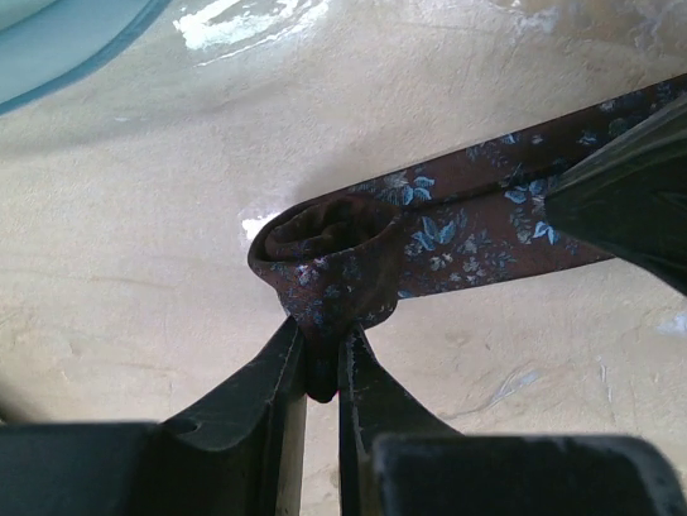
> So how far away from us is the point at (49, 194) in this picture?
203 mm
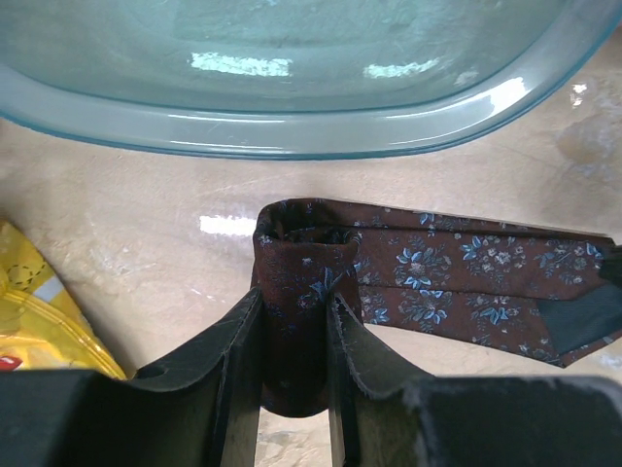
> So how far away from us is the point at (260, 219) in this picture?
151 mm
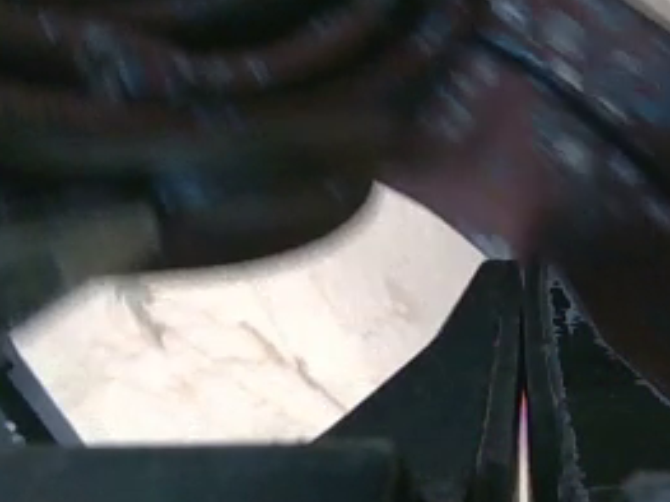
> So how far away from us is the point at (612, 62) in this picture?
140 mm
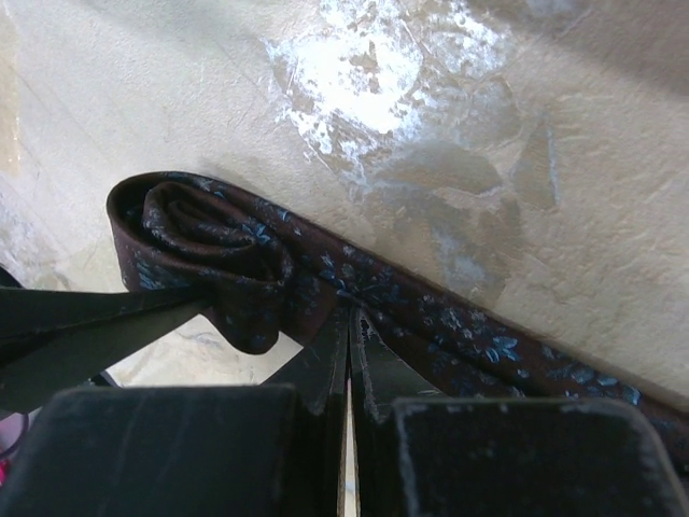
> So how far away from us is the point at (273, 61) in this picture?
138 mm
